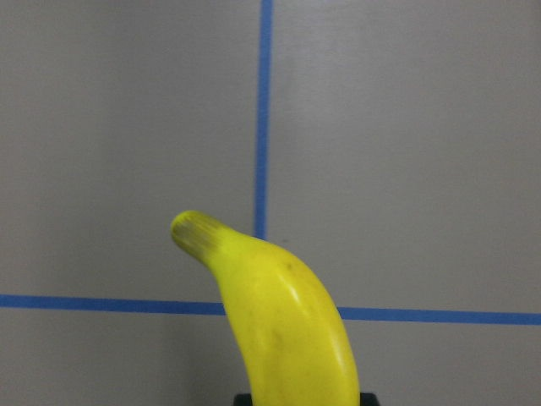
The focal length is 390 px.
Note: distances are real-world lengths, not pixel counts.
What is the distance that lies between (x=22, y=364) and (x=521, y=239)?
0.42 metres

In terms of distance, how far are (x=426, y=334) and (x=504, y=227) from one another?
4.33 inches

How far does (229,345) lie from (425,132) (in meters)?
0.24

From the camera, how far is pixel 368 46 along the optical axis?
0.33m

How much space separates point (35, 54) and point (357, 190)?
28.6cm

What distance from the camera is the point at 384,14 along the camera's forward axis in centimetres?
32.9

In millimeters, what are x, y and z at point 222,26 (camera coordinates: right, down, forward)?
(-40, -145, 324)

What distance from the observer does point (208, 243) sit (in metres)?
0.16

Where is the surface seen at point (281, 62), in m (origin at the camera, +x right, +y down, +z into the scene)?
(0.009, -0.116, 0.324)

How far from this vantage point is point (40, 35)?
31.8cm

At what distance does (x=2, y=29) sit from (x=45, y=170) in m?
0.12

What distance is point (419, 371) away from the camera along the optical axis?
12.49 inches

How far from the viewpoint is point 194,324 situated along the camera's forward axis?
31.3cm

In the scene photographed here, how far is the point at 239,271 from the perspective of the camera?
0.14 m

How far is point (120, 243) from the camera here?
1.030ft

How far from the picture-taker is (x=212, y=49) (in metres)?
0.32

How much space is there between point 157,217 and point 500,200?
0.930ft

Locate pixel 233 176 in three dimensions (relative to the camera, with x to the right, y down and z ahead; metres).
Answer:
(-0.030, -0.021, 0.319)
